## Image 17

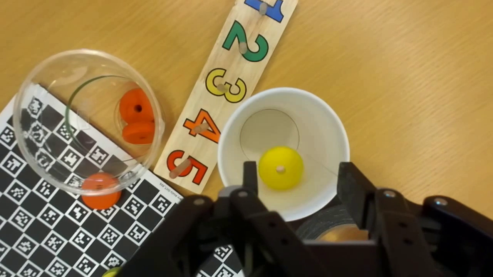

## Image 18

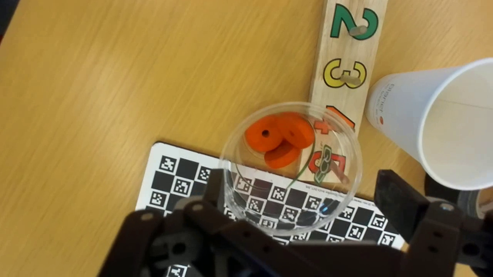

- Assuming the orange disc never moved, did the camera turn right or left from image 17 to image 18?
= left
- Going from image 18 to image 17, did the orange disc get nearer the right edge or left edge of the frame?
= left edge
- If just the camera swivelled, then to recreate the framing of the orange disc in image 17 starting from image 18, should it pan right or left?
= right
